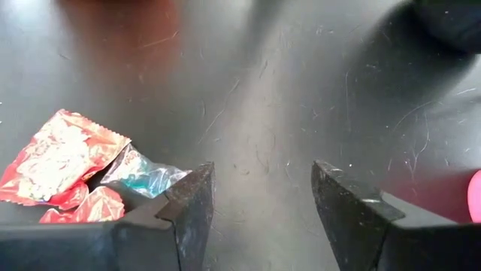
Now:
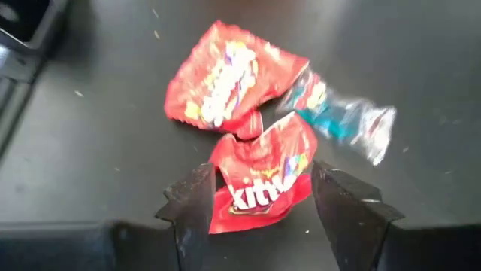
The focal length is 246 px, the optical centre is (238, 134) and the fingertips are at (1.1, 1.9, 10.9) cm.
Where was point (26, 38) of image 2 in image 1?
out of view
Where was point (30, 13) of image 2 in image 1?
out of view
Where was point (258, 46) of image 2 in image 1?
[92, 130]
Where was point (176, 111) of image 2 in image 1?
[8, 192]
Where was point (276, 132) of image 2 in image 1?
[87, 202]
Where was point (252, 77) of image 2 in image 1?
[80, 156]
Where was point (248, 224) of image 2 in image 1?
out of view
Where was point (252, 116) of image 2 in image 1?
[78, 189]
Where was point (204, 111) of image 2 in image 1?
[34, 189]
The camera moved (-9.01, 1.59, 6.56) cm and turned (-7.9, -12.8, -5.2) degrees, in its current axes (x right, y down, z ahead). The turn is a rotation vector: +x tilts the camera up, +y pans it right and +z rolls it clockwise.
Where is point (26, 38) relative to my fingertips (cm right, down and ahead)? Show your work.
Same point in image 1: out of view, so can't triangulate
Estimated depth ~ 14.9 cm
Right of the camera ~ -13.0 cm
Down from the camera ~ -5.9 cm
Offset = (right, down, depth) - fingertips = (-13.0, -5.9, 14.9) - (1.1, 1.9, 10.9) = (-14.1, -7.8, 4.0) cm
If I closed now, would that point be between the fingertips? no
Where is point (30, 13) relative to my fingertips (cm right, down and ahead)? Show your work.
Same point in image 1: out of view, so can't triangulate
Estimated depth ~ 14.8 cm
Right of the camera ~ -12.7 cm
Down from the camera ~ -7.3 cm
Offset = (right, down, depth) - fingertips = (-12.7, -7.3, 14.8) - (1.1, 1.9, 10.9) = (-13.8, -9.2, 3.9) cm
If I closed now, would that point be between the fingertips? no
